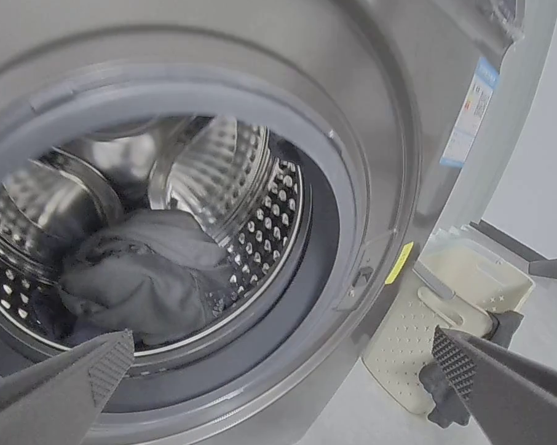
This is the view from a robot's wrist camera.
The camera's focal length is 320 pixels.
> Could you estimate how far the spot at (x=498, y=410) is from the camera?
Maybe 6.9cm.
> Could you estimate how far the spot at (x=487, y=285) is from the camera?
Maybe 86.1cm.
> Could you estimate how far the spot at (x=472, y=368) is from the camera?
Maybe 8.3cm.
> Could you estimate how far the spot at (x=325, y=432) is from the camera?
Maybe 63.5cm.
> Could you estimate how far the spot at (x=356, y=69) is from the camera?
Maybe 18.5cm.
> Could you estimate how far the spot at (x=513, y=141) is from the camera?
Maybe 191.7cm.
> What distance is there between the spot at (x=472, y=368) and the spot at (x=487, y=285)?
Approximately 97.6cm.
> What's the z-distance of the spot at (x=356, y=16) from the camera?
I'd say 15.9cm.
